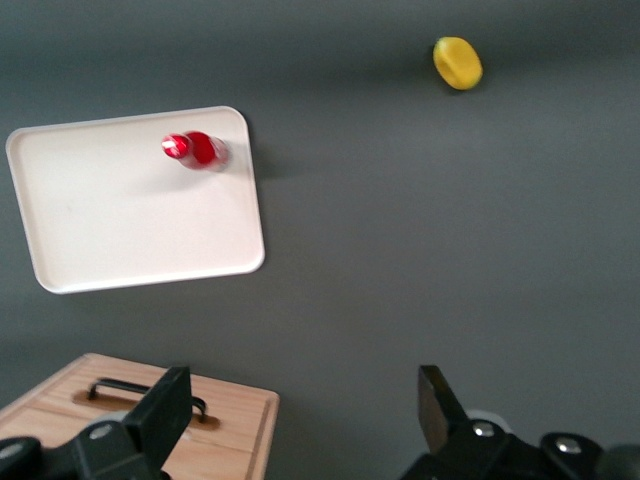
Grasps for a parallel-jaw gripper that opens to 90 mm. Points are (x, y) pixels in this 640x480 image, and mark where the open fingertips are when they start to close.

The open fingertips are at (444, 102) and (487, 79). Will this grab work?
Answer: No

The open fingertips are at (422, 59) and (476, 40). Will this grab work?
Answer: Yes

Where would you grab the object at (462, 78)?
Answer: [[435, 81], [471, 42]]

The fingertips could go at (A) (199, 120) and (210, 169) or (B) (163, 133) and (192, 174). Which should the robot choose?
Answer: B

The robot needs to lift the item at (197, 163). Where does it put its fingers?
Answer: [[172, 125], [200, 170]]

